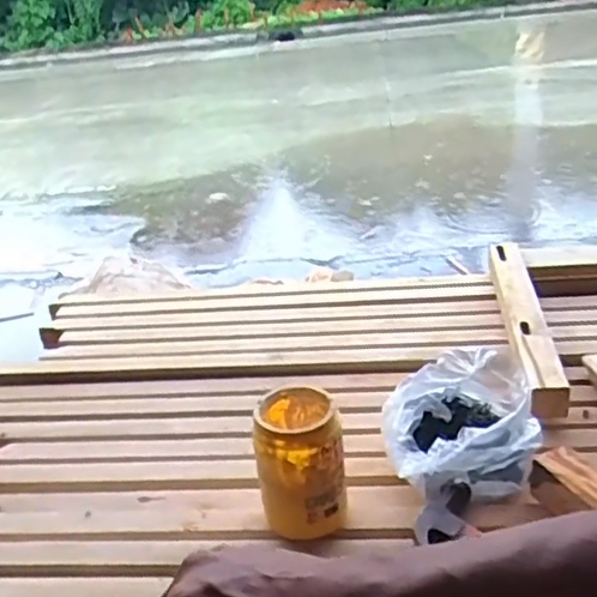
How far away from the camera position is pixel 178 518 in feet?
2.73

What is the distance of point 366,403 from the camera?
101.7 centimetres

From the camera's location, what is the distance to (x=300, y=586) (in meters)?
0.37

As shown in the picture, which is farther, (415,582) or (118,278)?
(118,278)

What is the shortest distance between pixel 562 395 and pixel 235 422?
0.43 m

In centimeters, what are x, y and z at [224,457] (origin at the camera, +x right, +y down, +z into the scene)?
(-9.6, 20.6, 94.1)

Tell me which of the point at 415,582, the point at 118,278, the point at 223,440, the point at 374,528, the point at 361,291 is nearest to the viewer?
the point at 415,582

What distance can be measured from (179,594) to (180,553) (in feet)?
1.46

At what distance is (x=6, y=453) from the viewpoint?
992 millimetres

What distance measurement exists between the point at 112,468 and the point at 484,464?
0.48 meters

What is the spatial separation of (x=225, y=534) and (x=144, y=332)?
1.707 feet

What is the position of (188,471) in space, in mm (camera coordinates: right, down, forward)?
(-141, 223, 931)

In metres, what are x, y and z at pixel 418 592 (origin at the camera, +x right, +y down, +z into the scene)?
(0.062, 0.151, 0.372)

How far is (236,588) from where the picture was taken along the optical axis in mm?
369

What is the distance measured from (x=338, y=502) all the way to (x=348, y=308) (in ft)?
1.63

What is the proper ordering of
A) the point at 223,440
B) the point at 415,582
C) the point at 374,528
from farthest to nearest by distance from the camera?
the point at 223,440
the point at 374,528
the point at 415,582

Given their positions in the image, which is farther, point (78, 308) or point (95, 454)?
point (78, 308)

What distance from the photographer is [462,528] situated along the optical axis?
2.437 feet

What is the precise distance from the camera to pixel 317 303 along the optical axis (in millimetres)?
1252

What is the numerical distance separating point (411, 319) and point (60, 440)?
562 millimetres

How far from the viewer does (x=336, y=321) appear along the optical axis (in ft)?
3.90

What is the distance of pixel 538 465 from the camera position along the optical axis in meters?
0.78

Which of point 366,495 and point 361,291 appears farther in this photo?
point 361,291
